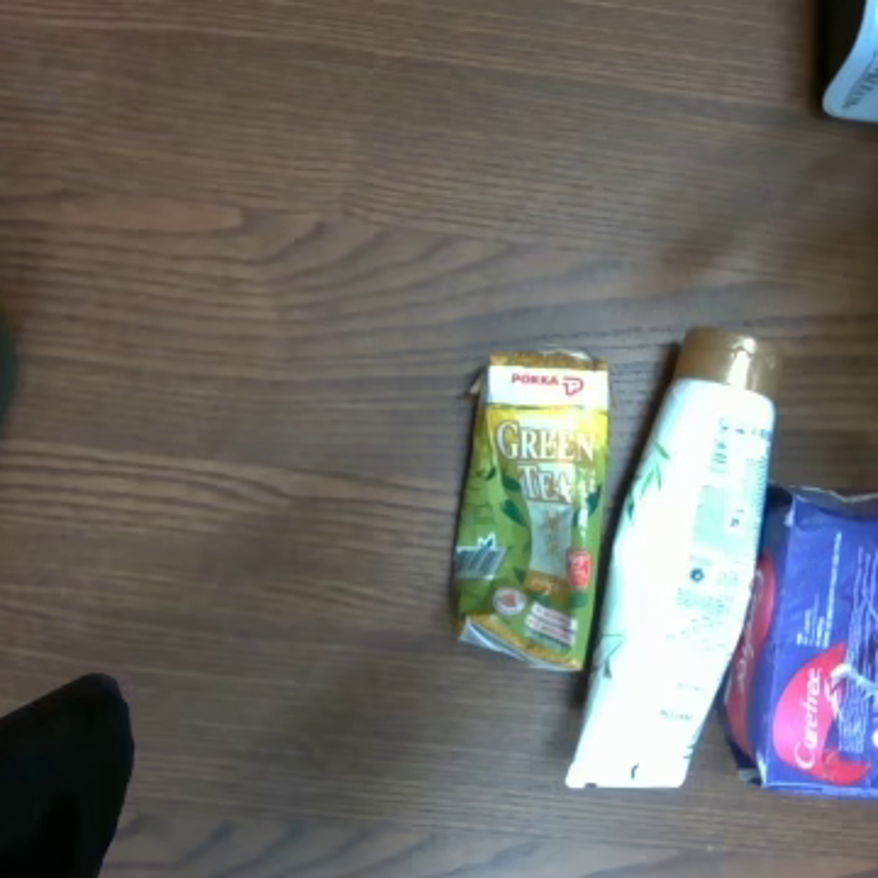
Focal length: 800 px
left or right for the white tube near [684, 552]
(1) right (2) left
1
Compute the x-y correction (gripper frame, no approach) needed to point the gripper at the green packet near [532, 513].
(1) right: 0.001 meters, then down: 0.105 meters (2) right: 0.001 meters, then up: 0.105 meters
1
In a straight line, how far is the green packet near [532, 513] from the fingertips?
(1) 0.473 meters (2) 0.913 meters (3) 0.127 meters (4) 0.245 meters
4
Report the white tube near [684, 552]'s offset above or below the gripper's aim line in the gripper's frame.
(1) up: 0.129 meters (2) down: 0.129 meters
2
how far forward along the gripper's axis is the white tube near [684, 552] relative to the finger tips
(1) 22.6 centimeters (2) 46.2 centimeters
1
